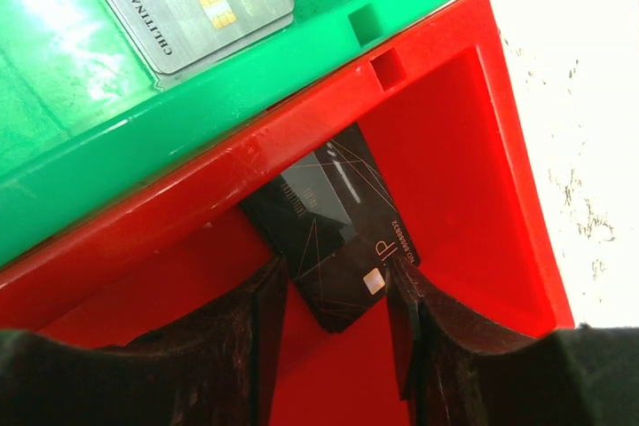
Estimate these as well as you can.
The lateral shift required before the jaws line up with the orange slotted desk organiser located at (x=102, y=280) is 3.5 cm left.
Looking through the camera, the orange slotted desk organiser located at (x=102, y=280) is about 6.2 cm away.
